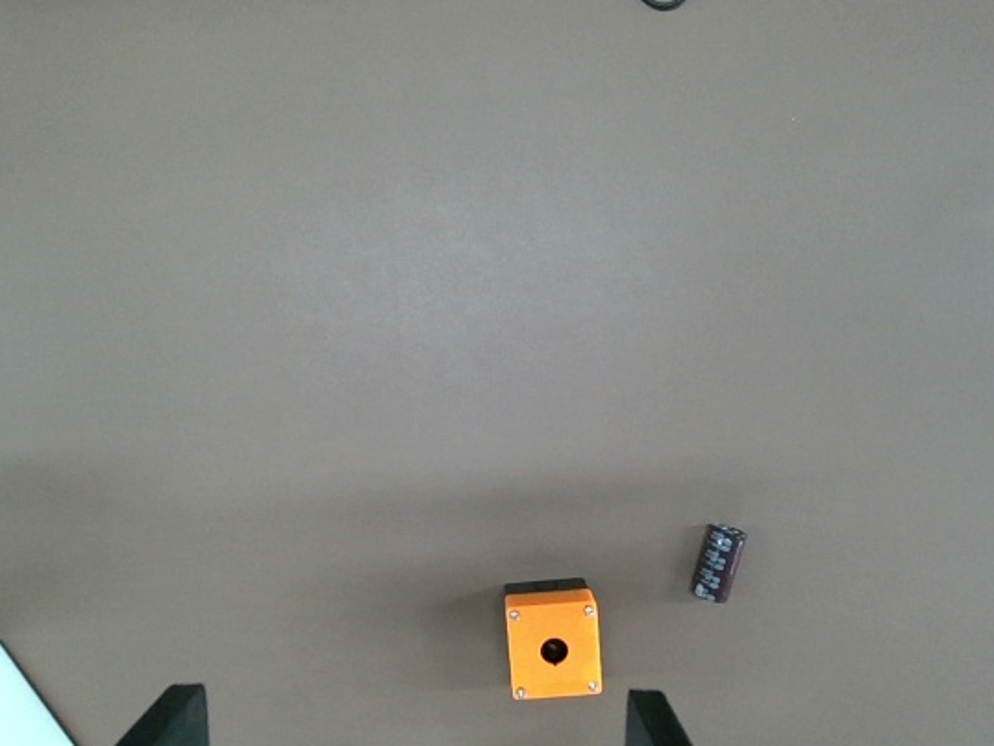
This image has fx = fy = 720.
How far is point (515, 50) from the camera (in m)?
0.57
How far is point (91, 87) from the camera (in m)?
0.58
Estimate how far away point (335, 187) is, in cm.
58.6
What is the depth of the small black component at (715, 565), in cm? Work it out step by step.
Physical span ≈ 6.6 cm
Opposite edges: (705, 600), (728, 526)
Span in the image = √((728 − 705)² + (600 − 526)²) = 77 px
Distance from the camera = focal length × physical span / span in the image = 720 × 6.6 / 77 = 61.7 cm
